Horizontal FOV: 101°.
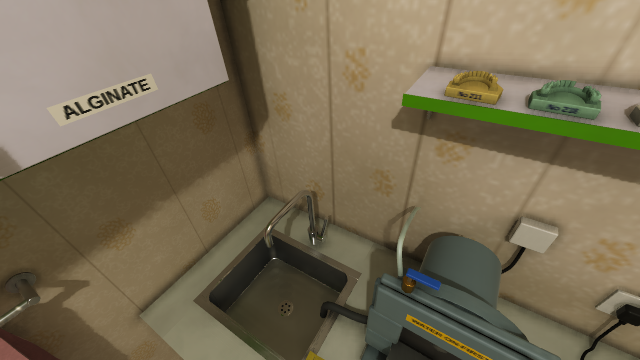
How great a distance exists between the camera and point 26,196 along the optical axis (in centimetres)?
51.6

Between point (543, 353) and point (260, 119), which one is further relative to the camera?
point (260, 119)

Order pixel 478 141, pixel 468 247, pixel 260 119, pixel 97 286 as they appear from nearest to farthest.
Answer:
pixel 478 141
pixel 468 247
pixel 97 286
pixel 260 119

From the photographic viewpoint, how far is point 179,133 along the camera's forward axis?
2.436 ft

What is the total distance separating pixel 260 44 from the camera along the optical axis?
28.92 inches

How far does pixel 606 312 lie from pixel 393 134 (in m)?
0.649

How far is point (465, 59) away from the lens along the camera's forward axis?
0.498 meters

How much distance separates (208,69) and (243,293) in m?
0.819

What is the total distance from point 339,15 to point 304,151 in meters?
0.419

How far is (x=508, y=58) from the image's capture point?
463 mm

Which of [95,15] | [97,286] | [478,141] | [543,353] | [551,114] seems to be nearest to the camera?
[95,15]

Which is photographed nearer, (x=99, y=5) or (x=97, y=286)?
(x=99, y=5)

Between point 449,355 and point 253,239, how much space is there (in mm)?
701

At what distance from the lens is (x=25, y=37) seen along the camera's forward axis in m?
0.279

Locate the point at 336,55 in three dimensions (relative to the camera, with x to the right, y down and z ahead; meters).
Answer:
(0.039, -0.297, 0.632)

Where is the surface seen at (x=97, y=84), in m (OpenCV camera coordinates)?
(-0.286, -0.123, 0.342)

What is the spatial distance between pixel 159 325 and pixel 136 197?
1.275 feet

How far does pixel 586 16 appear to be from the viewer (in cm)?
38.8

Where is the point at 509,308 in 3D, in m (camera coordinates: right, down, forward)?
(0.542, 0.368, 0.759)

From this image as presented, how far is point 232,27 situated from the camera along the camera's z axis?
0.754 m

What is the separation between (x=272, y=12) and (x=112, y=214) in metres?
0.640

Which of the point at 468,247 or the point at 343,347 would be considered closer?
the point at 468,247

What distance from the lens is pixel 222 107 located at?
2.748ft
